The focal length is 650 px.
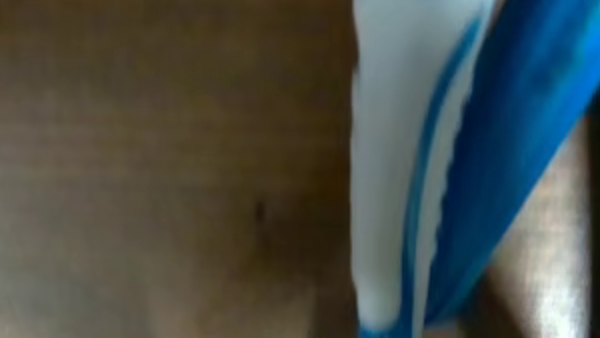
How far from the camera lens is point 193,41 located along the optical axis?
0.280ft

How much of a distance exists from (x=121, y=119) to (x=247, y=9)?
0.02m

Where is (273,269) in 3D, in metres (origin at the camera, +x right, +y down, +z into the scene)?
(-0.004, 0.014, 0.094)

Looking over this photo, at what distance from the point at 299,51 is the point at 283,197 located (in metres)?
0.02

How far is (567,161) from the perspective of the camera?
0.274 ft

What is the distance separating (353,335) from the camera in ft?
0.32

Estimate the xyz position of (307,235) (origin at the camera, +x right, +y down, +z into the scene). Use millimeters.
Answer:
(1, 9, 92)

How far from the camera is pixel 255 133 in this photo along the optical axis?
88 mm

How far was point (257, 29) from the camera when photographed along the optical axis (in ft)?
0.27

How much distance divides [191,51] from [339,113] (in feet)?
0.07

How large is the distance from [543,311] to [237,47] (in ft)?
0.18

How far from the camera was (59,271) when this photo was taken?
0.10 metres

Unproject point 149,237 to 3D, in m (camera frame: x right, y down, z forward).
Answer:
(-0.022, 0.010, 0.095)

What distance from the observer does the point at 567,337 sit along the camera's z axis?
0.300 feet

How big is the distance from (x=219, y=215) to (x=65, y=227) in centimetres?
2.4

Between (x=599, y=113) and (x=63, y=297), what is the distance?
8.2cm

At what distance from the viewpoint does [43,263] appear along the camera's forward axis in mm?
99

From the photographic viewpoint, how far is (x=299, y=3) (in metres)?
0.08
